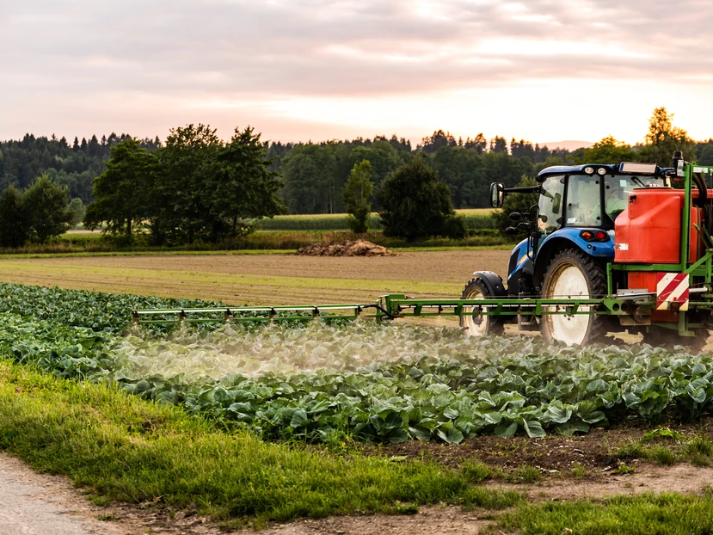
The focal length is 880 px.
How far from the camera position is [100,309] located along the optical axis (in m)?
18.6

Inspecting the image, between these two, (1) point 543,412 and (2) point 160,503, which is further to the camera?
(1) point 543,412

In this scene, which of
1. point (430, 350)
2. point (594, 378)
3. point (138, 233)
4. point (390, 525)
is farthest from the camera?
point (138, 233)

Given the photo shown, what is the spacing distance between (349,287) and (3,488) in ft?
73.5

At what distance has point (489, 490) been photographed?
6.15 m

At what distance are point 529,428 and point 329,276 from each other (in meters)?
28.2

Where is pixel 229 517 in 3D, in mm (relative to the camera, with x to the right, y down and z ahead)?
(-858, 1684, 5892)

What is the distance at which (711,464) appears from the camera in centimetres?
691

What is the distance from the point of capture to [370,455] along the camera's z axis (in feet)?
23.3

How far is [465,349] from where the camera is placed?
12129 mm

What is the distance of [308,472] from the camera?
6.45 meters

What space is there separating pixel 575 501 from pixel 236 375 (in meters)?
4.50

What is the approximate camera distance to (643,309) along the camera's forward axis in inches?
457

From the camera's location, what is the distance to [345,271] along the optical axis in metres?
39.0

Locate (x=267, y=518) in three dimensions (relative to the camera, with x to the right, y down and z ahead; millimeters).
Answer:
(-594, 1663, 5803)

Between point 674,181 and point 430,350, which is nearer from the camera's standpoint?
point 430,350

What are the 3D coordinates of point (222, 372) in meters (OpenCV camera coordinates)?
(-1.57, 1.24, 10.26)

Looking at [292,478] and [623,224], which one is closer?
[292,478]

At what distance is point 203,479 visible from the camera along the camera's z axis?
21.1 ft

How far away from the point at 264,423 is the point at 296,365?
326cm

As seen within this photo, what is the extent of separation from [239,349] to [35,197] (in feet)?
239

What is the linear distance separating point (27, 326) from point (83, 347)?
344 cm

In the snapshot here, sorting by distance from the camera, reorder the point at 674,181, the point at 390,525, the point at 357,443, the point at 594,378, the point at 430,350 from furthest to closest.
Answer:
the point at 674,181
the point at 430,350
the point at 594,378
the point at 357,443
the point at 390,525
